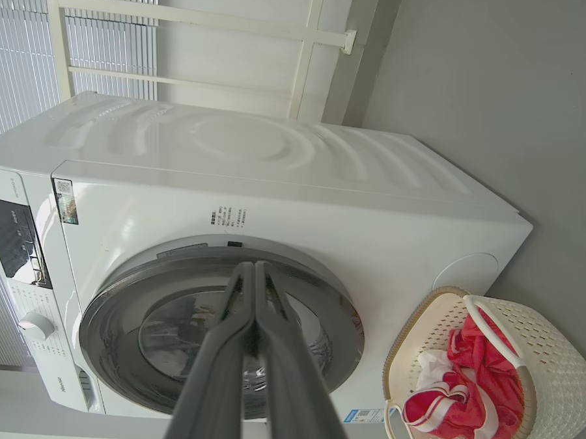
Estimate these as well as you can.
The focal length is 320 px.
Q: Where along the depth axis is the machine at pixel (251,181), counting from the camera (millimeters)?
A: roughly 452 millimetres
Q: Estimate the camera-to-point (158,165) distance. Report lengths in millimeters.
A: roughly 438 millimetres
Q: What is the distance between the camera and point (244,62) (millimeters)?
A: roughly 1175 millimetres
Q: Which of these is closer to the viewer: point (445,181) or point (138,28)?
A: point (445,181)
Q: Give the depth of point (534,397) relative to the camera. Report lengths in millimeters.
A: roughly 361 millimetres
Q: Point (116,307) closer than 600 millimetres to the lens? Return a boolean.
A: true
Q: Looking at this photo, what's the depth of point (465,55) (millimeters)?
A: roughly 711 millimetres
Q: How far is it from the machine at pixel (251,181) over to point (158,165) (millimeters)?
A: roughly 136 millimetres
